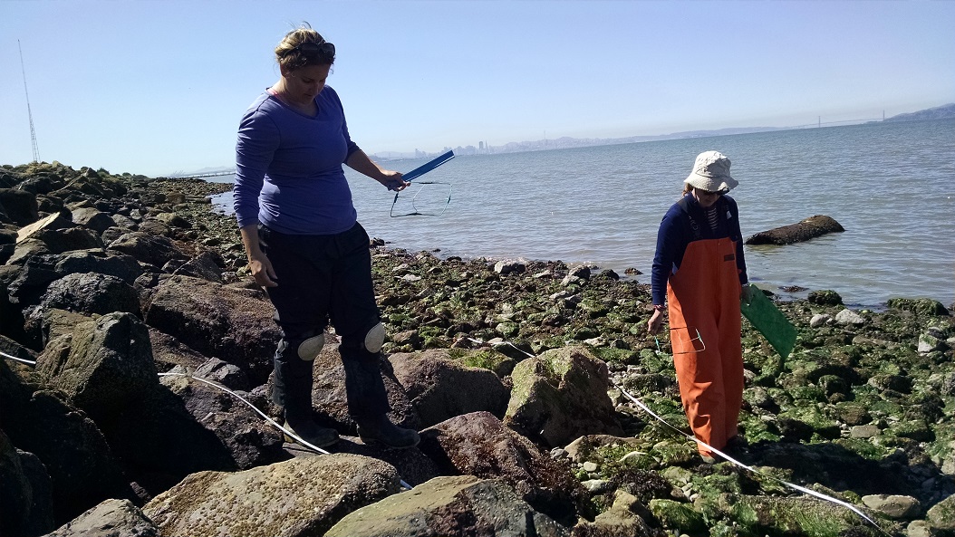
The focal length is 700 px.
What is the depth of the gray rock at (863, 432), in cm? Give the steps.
Opposite edges: (849, 431), (880, 431)
Actual span ≈ 22.9 cm
Span in pixels = 880 - 849 = 31 px
Distance = focal length × actual span / span in pixels = 700 × 22.9 / 31 = 517.1 cm
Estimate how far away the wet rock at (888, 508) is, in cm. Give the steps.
Opposite edges: (863, 504), (921, 505)
Actual span ≈ 32.1 cm
Span in pixels = √((921 - 863)² + (505 - 504)²) = 58 px
Distance = focal length × actual span / span in pixels = 700 × 32.1 / 58 = 387.4 cm
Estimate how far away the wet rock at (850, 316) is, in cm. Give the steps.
Opposite edges: (835, 320), (865, 319)
Actual span ≈ 37.2 cm
Span in pixels = √((865 - 835)² + (320 - 319)²) = 30 px
Distance = focal length × actual span / span in pixels = 700 × 37.2 / 30 = 868.0 cm
